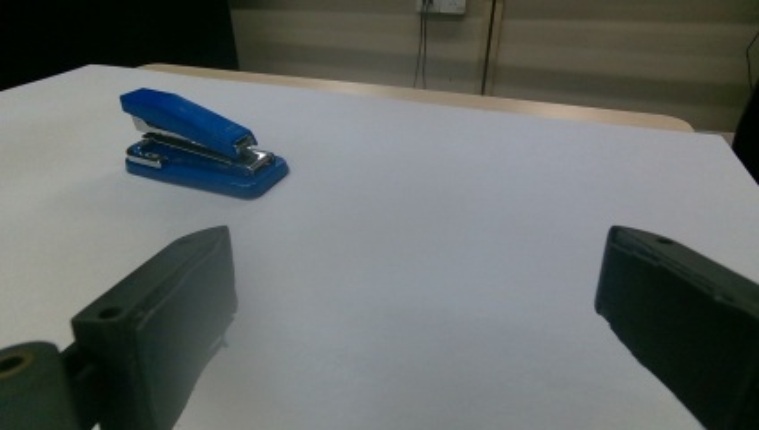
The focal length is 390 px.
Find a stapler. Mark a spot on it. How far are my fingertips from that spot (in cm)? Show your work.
Where the fingertips would meet: pixel (409, 237), depth: about 11.2 cm
Stapler: pixel (196, 151), depth: about 29.0 cm
Ahead = object depth - fingertip depth = 29.0 - 11.2 = 17.8 cm
Right of the fingertips: about -14.6 cm
Down from the fingertips: about -5.4 cm
Total distance = sqrt(ahead^2 + right^2 + down^2) = sqrt(17.8^2 + (-14.6)^2 + (-5.4)^2) = 23.6 cm
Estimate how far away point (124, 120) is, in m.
0.405
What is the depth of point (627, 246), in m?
0.082
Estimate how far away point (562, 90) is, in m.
1.379
